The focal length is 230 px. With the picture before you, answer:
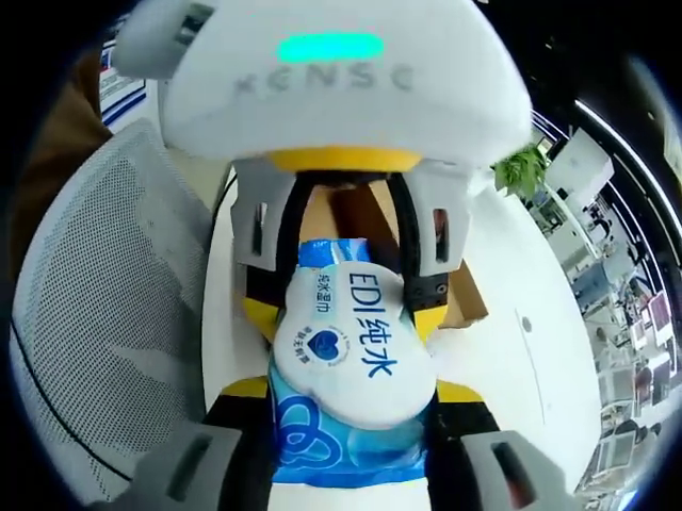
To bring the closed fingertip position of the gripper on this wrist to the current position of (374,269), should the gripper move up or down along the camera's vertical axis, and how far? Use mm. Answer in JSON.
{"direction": "up", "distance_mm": 58}

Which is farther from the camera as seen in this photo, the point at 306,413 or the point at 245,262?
the point at 245,262

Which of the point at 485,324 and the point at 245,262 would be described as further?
the point at 485,324

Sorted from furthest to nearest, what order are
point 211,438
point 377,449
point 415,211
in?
1. point 415,211
2. point 377,449
3. point 211,438

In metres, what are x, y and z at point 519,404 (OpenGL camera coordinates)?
(0.315, -0.241, -0.279)

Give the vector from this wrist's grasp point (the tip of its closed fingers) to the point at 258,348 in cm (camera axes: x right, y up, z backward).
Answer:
(-11.6, -2.8, -10.4)

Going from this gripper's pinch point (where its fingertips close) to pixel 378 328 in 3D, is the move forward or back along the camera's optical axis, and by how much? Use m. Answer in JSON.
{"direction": "back", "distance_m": 0.027}

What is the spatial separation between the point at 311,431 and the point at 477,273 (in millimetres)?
451

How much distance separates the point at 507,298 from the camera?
0.410 m

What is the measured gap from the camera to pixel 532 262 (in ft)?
1.811

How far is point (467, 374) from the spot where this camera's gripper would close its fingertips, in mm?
250

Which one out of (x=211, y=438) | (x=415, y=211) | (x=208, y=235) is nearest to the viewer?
(x=211, y=438)

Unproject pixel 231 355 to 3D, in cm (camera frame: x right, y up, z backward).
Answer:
(-13.4, -9.0, -21.7)

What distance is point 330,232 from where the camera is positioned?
0.348 m

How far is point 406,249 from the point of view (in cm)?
10.3

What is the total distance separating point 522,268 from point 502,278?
0.492 feet

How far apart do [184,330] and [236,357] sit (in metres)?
0.071

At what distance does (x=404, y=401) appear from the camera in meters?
0.075

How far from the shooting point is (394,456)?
65 mm

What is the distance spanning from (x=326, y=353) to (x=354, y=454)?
43mm

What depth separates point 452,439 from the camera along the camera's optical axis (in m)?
0.054

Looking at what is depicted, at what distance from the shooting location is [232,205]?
93 millimetres

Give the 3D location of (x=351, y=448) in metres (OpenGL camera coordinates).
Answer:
(0.000, -0.065, -0.066)

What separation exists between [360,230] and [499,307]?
325mm

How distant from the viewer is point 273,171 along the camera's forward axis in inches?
3.22

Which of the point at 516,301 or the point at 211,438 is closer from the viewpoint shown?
the point at 211,438

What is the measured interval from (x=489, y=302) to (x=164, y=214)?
552mm
